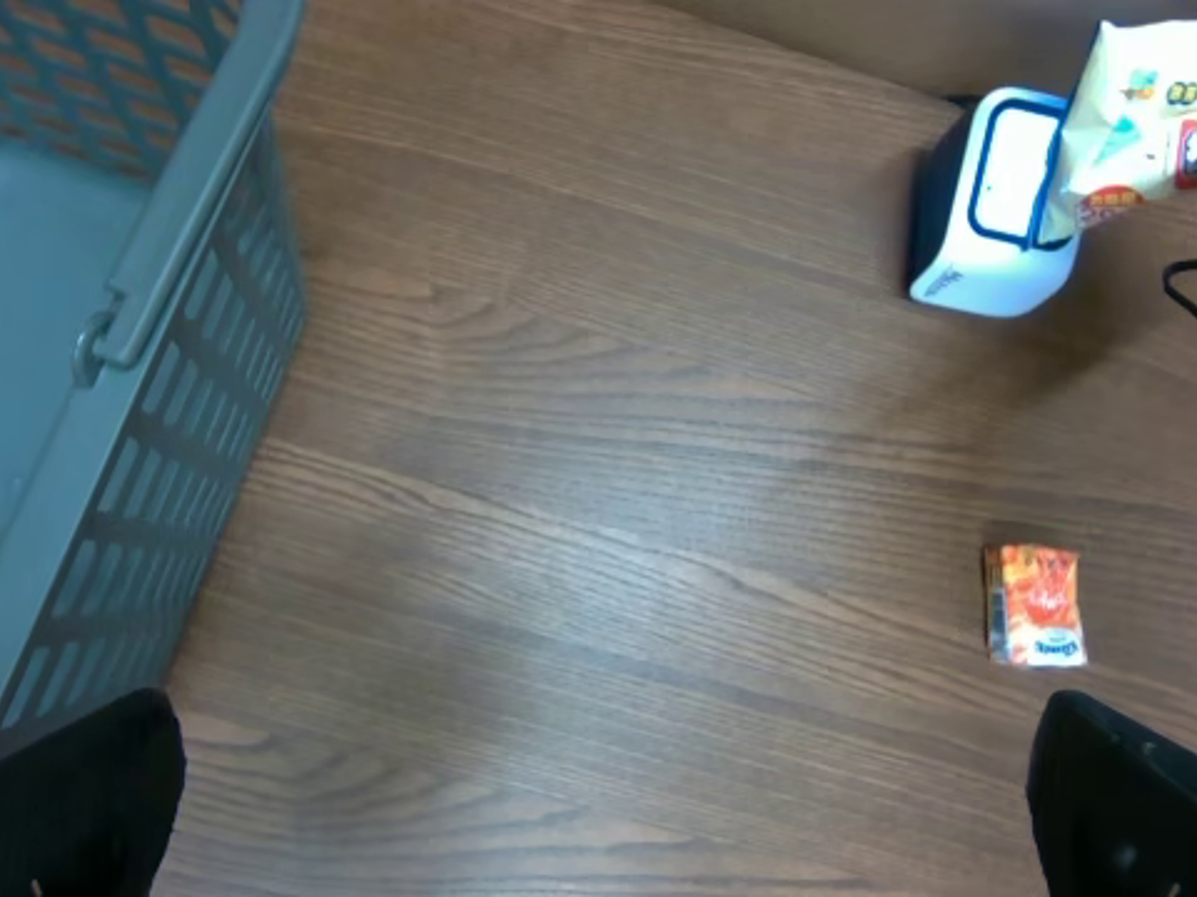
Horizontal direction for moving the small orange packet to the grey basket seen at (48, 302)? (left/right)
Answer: Left
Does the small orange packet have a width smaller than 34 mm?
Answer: No
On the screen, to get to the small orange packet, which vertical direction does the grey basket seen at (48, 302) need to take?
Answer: Down
